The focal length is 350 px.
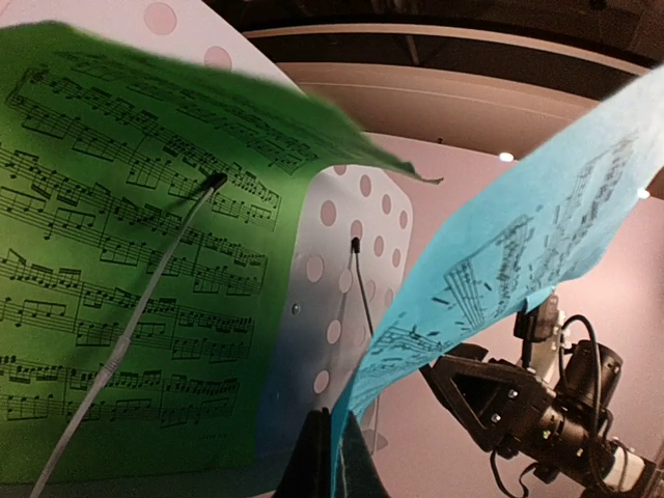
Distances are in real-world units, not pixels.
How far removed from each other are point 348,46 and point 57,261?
2370 millimetres

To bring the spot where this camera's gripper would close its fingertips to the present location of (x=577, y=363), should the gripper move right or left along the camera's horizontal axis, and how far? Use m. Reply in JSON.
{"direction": "right", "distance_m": 0.235}

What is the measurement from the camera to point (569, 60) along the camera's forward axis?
1311 mm

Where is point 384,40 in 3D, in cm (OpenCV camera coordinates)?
(33.9, -124.6, 190.7)

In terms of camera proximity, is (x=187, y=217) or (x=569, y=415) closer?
(x=187, y=217)

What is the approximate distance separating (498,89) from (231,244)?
2083mm

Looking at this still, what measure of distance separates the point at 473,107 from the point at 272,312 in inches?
86.64

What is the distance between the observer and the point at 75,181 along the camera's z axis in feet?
0.40

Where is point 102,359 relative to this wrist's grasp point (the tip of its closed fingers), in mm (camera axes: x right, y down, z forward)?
(-105, 1, 41)

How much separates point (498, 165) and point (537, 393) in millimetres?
585

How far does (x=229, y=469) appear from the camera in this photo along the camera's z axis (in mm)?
188

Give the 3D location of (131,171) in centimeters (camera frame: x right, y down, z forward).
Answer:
(-9.0, -3.3, 14.3)

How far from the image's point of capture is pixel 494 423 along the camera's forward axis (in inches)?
8.31

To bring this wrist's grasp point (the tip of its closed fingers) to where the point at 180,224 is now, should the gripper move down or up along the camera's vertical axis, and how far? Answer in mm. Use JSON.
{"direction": "up", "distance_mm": 62}

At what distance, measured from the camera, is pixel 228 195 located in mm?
190

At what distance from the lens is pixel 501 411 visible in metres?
0.21

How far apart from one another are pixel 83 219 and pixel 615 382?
1.401 feet

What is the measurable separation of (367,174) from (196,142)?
0.581ft

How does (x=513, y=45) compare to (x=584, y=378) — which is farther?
(x=513, y=45)

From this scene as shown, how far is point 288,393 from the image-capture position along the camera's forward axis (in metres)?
0.24

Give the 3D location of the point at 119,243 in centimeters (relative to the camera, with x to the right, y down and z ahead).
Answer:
(-9.4, -0.1, 14.1)

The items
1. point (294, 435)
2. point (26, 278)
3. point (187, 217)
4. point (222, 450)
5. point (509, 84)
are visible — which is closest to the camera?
point (26, 278)

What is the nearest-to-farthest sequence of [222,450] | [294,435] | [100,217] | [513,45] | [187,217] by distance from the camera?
[100,217] < [187,217] < [222,450] < [294,435] < [513,45]

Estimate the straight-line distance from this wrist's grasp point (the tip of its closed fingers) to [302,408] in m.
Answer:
0.17

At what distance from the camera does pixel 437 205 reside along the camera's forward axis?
70.7 cm

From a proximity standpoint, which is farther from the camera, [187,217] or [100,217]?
[187,217]

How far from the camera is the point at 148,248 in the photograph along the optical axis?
0.502 feet
